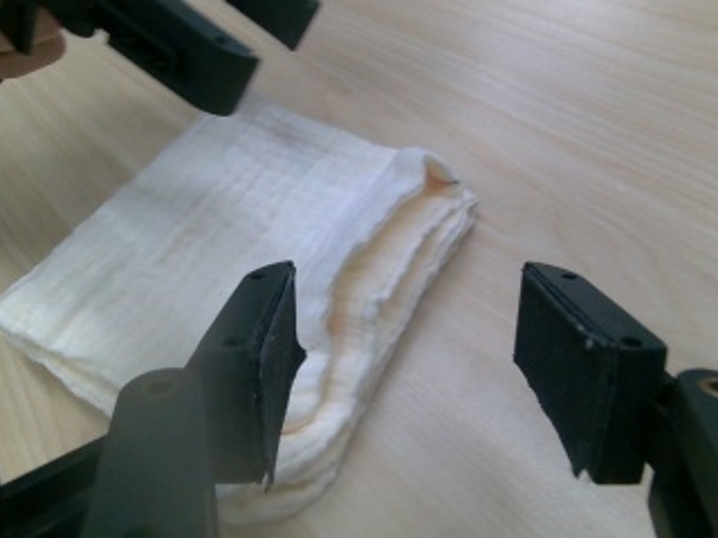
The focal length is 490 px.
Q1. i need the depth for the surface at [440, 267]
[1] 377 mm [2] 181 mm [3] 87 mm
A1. 2

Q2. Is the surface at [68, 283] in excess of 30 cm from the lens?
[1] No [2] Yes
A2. 1

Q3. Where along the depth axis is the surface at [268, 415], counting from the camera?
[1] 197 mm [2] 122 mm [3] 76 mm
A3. 3

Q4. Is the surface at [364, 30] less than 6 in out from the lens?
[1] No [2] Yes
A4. 1

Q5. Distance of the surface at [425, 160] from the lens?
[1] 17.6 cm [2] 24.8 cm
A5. 1

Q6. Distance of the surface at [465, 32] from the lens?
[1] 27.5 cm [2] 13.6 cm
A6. 1

